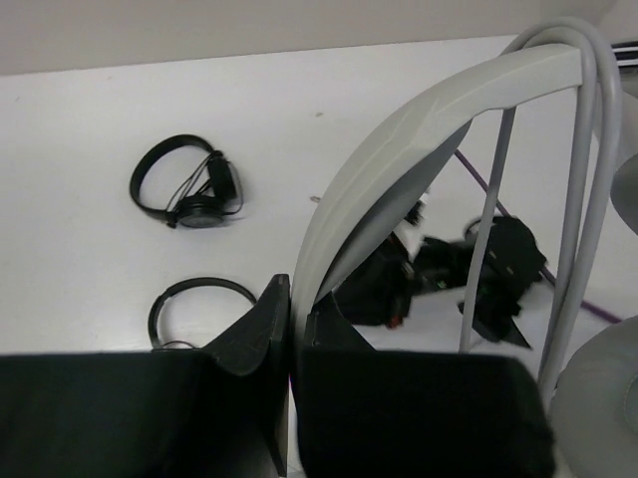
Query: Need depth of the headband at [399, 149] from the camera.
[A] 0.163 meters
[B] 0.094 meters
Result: B
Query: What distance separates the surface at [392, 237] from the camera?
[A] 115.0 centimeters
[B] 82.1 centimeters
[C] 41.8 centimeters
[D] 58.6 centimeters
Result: C
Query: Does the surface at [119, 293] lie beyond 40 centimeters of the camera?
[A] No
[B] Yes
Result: B
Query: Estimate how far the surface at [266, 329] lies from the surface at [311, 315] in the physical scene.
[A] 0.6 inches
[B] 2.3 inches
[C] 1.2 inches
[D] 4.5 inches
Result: A
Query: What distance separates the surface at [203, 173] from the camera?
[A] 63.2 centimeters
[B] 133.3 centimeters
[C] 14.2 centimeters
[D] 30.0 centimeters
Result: A
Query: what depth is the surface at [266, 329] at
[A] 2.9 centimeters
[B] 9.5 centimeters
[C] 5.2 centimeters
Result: B
